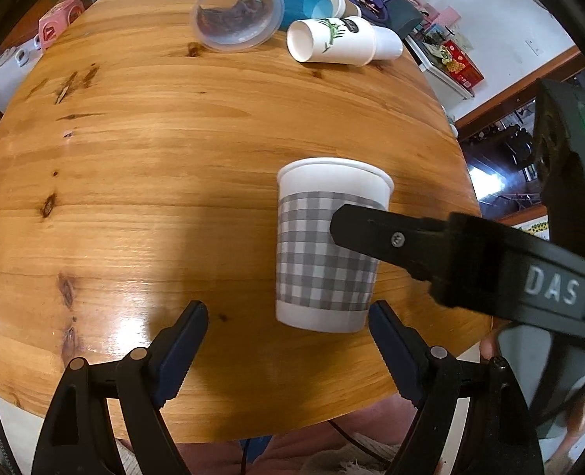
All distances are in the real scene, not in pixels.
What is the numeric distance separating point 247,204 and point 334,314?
0.091 meters

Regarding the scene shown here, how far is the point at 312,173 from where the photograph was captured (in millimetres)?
111

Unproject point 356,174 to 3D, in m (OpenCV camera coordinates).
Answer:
(0.031, -0.030, 0.108)

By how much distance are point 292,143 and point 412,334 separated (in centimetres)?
16.0

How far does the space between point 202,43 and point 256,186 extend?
0.529 feet

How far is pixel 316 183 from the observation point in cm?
11.0

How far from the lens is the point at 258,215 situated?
0.159 metres

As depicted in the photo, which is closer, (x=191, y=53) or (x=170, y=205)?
(x=170, y=205)

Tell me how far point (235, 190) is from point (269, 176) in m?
0.028

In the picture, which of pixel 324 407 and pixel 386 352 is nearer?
pixel 386 352

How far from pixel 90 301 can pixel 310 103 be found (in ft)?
0.784

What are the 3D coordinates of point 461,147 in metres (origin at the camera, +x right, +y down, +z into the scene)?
(1.492, -0.792, 1.622)

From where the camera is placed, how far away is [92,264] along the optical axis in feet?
0.361

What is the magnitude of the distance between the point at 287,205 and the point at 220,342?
90 mm

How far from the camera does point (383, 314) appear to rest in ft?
0.314

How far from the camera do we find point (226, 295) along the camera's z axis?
0.140m

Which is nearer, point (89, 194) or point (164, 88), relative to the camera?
point (89, 194)

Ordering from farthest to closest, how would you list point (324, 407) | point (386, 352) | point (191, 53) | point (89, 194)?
point (191, 53), point (324, 407), point (89, 194), point (386, 352)

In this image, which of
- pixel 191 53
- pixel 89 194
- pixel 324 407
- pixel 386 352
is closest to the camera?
pixel 386 352

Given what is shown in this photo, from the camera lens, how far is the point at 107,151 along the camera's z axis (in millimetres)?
126

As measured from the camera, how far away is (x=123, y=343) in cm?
10.8

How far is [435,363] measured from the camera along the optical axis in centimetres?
6.4

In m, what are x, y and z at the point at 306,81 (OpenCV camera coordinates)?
(0.015, -0.160, 0.209)
